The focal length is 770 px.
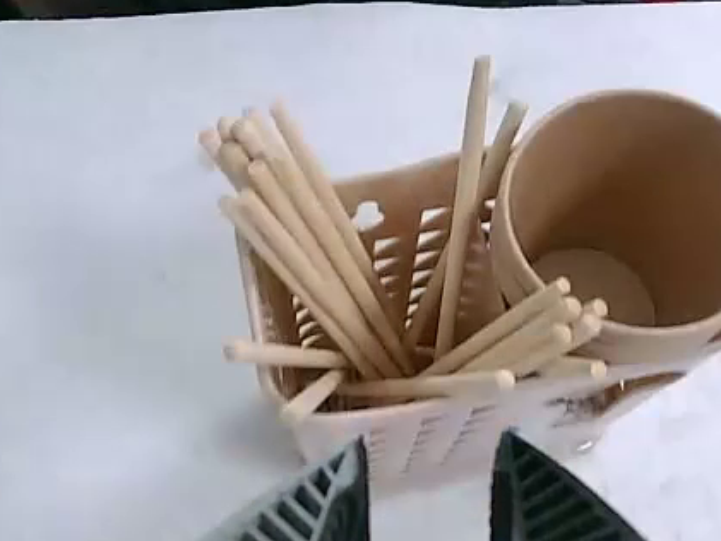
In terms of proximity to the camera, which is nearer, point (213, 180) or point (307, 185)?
point (307, 185)

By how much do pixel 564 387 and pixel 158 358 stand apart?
22.5cm

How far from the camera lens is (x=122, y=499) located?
1.148ft

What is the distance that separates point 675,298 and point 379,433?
0.109 meters

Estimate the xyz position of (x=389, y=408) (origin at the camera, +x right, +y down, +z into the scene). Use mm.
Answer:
(8, 38, 213)

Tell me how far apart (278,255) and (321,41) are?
0.274 m

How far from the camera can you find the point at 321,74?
0.448m

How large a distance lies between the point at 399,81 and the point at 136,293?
0.187 metres

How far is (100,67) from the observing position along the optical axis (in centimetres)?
44.8

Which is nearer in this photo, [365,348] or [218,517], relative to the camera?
[365,348]

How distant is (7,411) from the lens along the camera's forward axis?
0.366 meters

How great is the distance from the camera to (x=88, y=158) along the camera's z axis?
1.389 feet

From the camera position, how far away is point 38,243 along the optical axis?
0.402m

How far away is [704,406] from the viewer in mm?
368

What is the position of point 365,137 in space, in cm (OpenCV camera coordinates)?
(0.3, -7.3, 43.1)

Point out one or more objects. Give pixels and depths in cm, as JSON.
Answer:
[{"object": "perforated basket", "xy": [430, 437], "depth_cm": 25.1}]

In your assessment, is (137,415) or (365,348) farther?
(137,415)

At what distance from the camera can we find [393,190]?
24.6 cm
